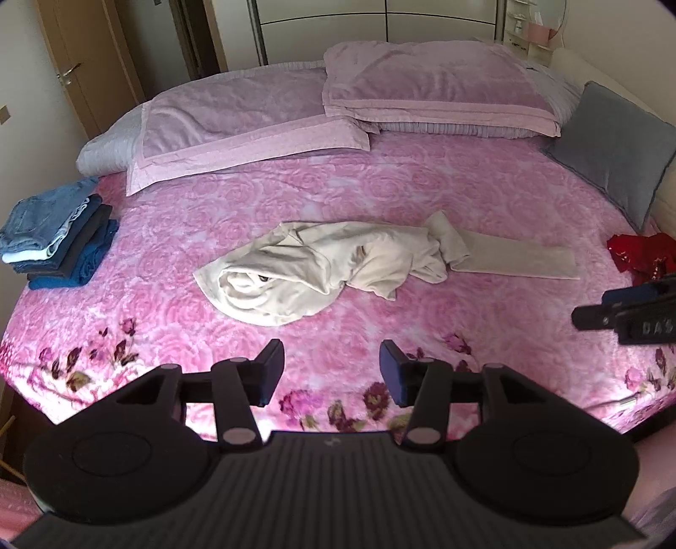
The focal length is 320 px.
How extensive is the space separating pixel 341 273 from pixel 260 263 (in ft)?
0.479

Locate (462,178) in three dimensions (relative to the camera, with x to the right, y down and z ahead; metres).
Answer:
(0.347, -0.251, 0.753)

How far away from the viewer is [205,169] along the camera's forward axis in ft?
2.756

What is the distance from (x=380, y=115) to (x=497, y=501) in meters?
0.921

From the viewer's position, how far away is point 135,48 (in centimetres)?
239.7

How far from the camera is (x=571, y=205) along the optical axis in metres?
0.663

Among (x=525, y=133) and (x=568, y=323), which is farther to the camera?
(x=525, y=133)

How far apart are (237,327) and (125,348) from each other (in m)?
0.248

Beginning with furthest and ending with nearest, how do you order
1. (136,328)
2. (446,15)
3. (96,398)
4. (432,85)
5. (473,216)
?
(446,15)
(432,85)
(473,216)
(136,328)
(96,398)

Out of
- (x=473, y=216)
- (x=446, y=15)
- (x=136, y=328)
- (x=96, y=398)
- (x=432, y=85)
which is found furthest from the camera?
(x=446, y=15)

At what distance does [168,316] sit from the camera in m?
0.557

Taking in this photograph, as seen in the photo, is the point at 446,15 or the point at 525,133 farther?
the point at 446,15

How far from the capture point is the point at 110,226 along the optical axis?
73.0 centimetres

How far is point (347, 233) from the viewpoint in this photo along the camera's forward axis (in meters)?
0.610

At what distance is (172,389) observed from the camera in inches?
3.05

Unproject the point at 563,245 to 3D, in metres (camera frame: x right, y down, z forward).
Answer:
(0.540, -0.064, 0.581)

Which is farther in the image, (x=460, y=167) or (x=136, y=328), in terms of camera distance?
(x=460, y=167)

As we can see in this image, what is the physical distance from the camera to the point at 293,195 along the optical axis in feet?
2.499

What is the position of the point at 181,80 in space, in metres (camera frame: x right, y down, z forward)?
(-1.793, -2.301, 2.902)

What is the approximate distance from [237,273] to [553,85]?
4.411ft

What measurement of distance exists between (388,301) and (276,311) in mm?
194

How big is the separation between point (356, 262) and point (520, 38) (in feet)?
7.074

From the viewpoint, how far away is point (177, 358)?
0.499m
